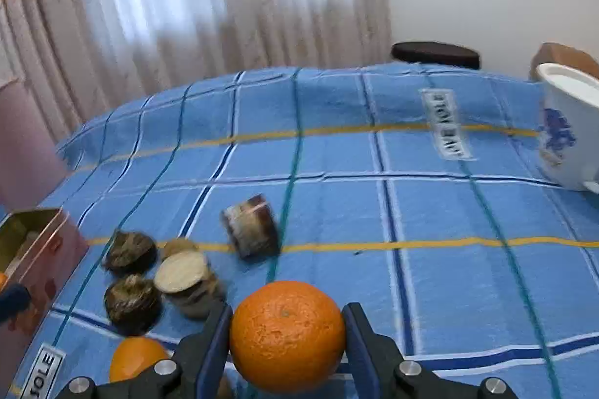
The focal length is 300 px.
Suppose a tracker confused the two and placed the dark stool at (409,52) at the largest orange at (288,335)'s location. In the image, is its error toward the left or right?
Left
The arm nudges the dark stool at (409,52) directly toward the largest orange at (288,335). In which image direction does the dark stool at (409,52) move, right or left?
Left
Assuming identical actual sizes, which would cover more pixels: the largest orange at (288,335) or the dark stool at (409,52)?
The largest orange
